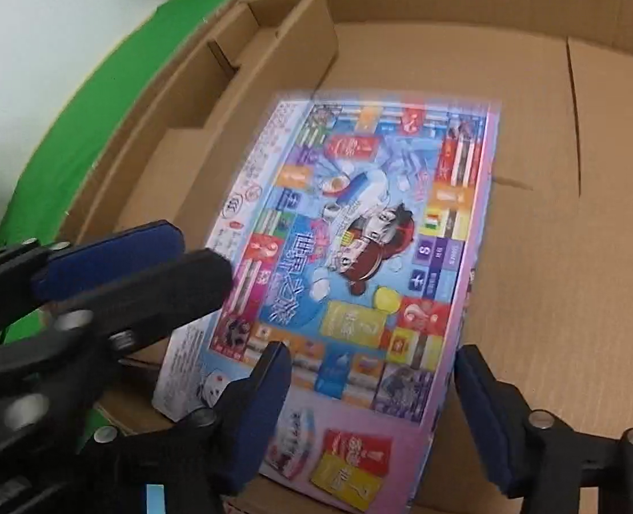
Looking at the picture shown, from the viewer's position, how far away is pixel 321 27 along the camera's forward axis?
8.77 inches

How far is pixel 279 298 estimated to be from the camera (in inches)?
5.71

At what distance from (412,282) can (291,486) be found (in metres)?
0.09

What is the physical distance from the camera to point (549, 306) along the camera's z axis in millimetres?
131

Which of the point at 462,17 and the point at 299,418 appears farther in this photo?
the point at 462,17

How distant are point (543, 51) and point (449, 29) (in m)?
0.08

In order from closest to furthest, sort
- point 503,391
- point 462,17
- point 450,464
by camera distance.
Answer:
point 503,391 < point 450,464 < point 462,17

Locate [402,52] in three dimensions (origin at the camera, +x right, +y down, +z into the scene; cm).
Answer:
(6.1, -15.9, 23.3)

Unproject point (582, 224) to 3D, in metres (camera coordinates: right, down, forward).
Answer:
(0.131, -0.017, 0.138)

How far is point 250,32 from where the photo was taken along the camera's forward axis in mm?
237

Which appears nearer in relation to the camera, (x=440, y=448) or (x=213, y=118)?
(x=440, y=448)

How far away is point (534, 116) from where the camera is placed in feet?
0.56

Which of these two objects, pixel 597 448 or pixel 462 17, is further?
pixel 462 17

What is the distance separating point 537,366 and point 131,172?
242mm

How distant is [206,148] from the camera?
0.560 ft

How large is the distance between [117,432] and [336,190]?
12.7 cm

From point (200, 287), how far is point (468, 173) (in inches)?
4.48

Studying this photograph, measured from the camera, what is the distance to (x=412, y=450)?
106 mm

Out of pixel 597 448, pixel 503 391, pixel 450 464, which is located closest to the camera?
pixel 597 448

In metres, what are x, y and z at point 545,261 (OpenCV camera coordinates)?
(0.106, 0.002, 0.139)

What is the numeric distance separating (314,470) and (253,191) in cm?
13.0

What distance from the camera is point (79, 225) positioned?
17.5 centimetres

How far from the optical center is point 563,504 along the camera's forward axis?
0.138 ft
